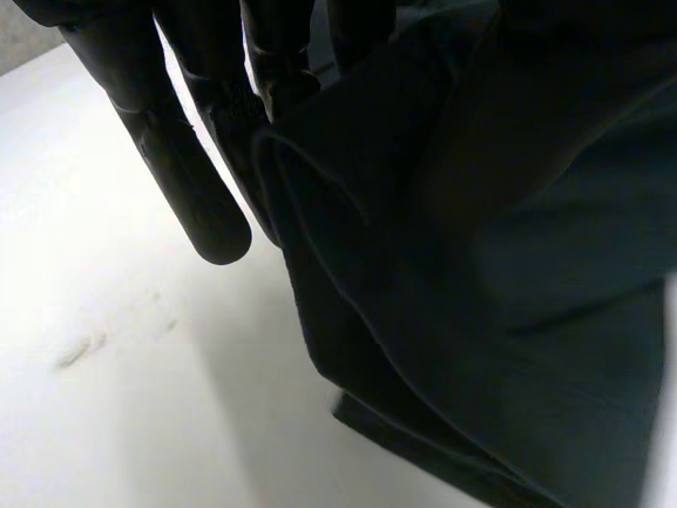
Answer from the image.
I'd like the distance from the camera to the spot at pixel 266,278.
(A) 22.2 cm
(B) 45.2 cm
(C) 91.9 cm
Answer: A
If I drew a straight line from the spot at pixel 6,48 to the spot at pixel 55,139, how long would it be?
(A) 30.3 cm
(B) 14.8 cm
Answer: A
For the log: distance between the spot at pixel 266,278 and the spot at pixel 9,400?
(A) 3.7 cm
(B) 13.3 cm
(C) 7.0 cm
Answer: B
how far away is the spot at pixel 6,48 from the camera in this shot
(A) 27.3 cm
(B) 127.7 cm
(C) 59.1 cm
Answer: C
